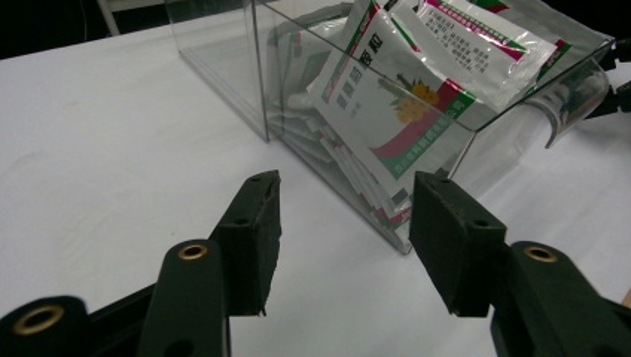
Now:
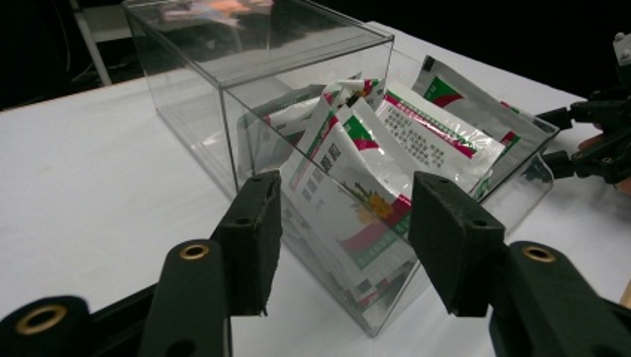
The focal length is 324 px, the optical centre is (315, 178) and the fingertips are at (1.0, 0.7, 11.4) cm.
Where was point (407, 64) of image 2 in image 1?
out of view
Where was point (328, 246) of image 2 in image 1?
[361, 159]
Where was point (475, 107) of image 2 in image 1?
[522, 17]
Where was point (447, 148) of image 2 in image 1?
[492, 50]
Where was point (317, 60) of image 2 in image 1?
out of view
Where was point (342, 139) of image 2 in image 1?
[385, 26]
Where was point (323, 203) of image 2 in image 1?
[360, 106]
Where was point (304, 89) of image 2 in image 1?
[336, 7]
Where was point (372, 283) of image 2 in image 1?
[409, 192]
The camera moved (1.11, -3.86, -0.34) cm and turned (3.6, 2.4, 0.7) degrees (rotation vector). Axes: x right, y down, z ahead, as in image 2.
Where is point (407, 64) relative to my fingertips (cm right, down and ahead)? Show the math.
Match in image 1: out of view, so can't triangulate
Estimated depth ≈ 25.9 cm
Right of the camera = (x − centre x) × depth ÷ focal length = (407 − 315) × 25.9 ÷ 324 = 7.4 cm
Down from the camera = (y − centre y) × depth ÷ focal length = (64 − 178) × 25.9 ÷ 324 = -9.1 cm
From the fingertips = (right, down, depth) − fingertips = (7.4, -9.1, 25.9) − (1.0, 0.7, 11.4) = (6.4, -9.8, 14.5) cm
Is that point where the fingertips would close? no
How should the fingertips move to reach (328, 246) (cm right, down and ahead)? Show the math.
Match in image 1: (361, 159)
Lens distortion: small
Corrected for the turn = (361, 159) rotated by (-3.6, -2.4, -0.7) degrees = (347, 179)
Parallax in y = 179 − 246 = -67 px
Pixels from centre = 179 − 178 = 1 px
Depth = (focal length × move down − pixels from centre × move ahead) ÷ parallax = (324 × (-3.86) − 1 × (-0.34)) ÷ (-67) = (-1250.64 − (-0.34)) ÷ (-67) = -1250.3 ÷ (-67) = 18.7 cm
Right of the camera = (x − centre x) × depth ÷ focal length = (328 − 315) × 18.7 ÷ 324 = 0.8 cm
Down from the camera = (y − centre y) × depth ÷ focal length = (246 − 178) × 18.7 ÷ 324 = 3.9 cm
From the fingertips = (right, down, depth) − fingertips = (0.8, 3.9, 18.7) − (1.0, 0.7, 11.4) = (-0.2, 3.2, 7.3) cm
Is that point where the fingertips would close? no
